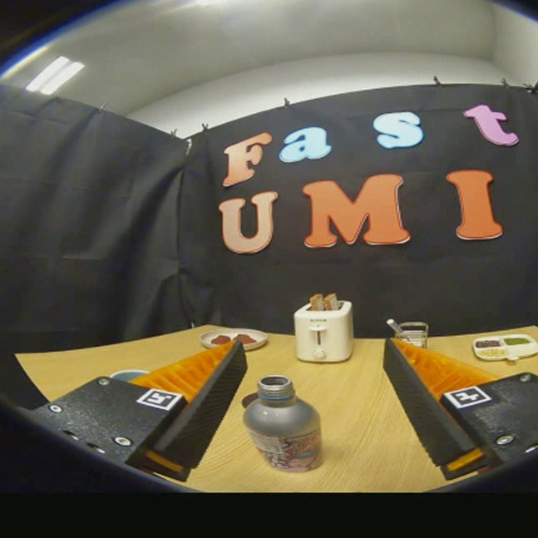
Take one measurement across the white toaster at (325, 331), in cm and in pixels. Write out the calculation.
Physical size ≈ 13.8 cm
Endpoints: (295, 334), (353, 330)
Size in pixels = √((353 − 295)² + (334 − 330)²) = 58 px
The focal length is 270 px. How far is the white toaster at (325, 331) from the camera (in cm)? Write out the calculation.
Distance from the camera = focal length × physical size ÷ size in pixels = 270 × 13.8 ÷ 58 = 64.2 cm
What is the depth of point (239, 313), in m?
1.100
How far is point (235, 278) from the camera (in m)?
1.118
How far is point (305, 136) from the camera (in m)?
1.031
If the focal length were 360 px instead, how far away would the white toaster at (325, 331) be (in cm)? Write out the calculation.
Distance from the camera = focal length × physical size ÷ size in pixels = 360 × 13.8 ÷ 58 = 85.7 cm
